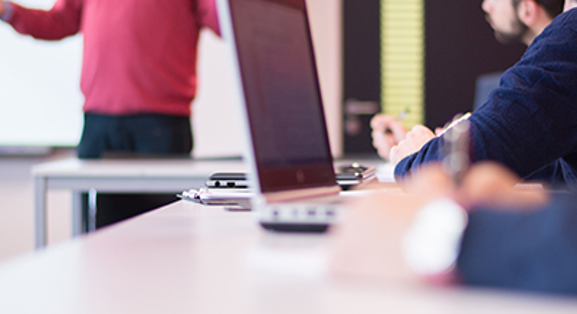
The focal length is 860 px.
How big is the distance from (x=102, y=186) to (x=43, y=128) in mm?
2047

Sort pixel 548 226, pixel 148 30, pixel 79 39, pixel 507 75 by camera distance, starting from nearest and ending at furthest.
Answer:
1. pixel 548 226
2. pixel 507 75
3. pixel 148 30
4. pixel 79 39

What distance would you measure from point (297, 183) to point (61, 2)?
2640 mm

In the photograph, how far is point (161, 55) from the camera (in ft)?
11.3

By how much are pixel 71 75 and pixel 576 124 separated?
11.5 feet

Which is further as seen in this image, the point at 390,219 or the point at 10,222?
the point at 10,222

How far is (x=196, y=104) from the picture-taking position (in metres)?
4.50

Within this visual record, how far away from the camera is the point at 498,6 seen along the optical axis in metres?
2.64

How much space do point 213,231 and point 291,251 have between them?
0.22 meters

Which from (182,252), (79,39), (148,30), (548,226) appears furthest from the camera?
(79,39)

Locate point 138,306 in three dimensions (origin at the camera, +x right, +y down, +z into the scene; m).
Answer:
(-0.12, 0.12, 0.70)

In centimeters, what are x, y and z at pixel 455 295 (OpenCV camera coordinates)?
(13, 11, 67)

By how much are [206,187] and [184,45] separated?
1945 mm

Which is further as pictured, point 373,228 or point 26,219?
point 26,219

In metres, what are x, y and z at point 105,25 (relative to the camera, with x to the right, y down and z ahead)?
(-0.73, -0.53, 3.44)

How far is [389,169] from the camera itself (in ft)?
7.13

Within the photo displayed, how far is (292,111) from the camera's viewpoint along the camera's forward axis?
1236 mm

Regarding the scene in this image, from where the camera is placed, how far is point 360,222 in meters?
0.72

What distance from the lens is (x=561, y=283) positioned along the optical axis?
0.61m

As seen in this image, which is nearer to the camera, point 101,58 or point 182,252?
point 182,252

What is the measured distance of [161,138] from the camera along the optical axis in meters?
3.46

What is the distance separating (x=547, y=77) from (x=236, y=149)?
3.27 m

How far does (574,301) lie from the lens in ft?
2.05
